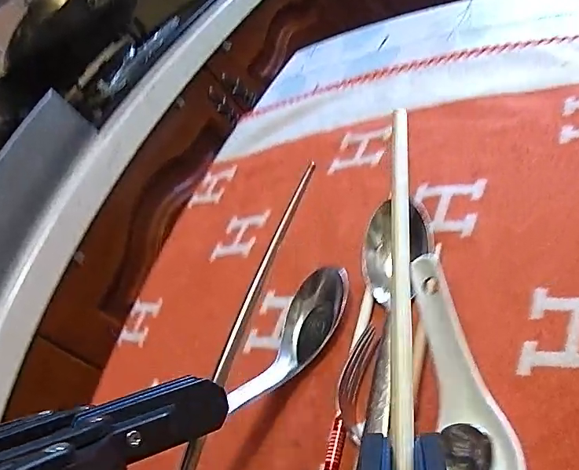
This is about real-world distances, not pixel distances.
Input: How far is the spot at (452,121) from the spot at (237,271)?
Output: 191 millimetres
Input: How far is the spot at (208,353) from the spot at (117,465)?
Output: 212 millimetres
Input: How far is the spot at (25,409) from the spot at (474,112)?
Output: 489 millimetres
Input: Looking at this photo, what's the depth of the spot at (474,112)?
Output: 316 millimetres
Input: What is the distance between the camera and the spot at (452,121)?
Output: 323 millimetres
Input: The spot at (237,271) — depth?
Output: 362 millimetres
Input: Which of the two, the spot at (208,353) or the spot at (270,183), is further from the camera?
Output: The spot at (270,183)
